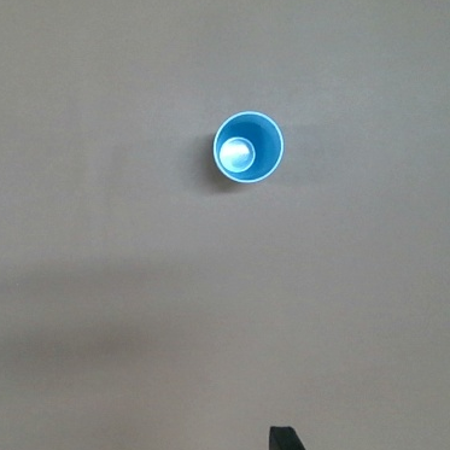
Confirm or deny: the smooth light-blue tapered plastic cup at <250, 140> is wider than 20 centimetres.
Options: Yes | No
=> No
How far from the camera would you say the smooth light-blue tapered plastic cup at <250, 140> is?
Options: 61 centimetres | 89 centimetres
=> 61 centimetres
